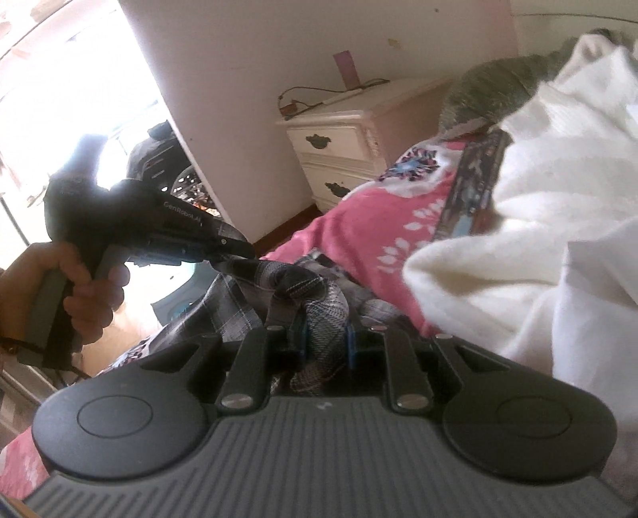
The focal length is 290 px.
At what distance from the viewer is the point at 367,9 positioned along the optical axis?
2.770 feet

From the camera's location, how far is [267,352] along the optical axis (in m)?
0.08

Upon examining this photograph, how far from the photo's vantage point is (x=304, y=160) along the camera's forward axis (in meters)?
1.12

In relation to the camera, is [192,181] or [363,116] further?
[192,181]

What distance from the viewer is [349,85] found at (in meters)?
1.04

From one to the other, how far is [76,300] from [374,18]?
1.19 meters

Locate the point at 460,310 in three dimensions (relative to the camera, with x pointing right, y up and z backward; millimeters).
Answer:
(83, -38, -164)

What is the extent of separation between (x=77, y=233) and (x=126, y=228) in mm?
36

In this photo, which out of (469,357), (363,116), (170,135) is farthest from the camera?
(170,135)

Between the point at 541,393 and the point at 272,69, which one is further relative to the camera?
the point at 272,69

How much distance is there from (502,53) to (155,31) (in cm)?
129.2

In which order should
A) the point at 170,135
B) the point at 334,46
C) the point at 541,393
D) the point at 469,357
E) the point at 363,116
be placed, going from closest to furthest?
the point at 541,393 → the point at 469,357 → the point at 363,116 → the point at 334,46 → the point at 170,135

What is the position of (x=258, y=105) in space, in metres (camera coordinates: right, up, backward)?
(-0.276, 0.615, -1.170)

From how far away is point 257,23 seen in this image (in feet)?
3.31

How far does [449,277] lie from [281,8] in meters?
1.39

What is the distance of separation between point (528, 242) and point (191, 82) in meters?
1.31

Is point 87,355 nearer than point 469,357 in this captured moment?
No

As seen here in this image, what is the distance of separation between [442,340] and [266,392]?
5.3 centimetres

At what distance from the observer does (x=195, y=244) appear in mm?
191

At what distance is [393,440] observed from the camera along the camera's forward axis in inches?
1.77

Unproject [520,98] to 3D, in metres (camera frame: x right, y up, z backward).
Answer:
(0.339, 0.255, -0.378)

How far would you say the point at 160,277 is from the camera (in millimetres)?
1127

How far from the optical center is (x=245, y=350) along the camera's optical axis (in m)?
0.08
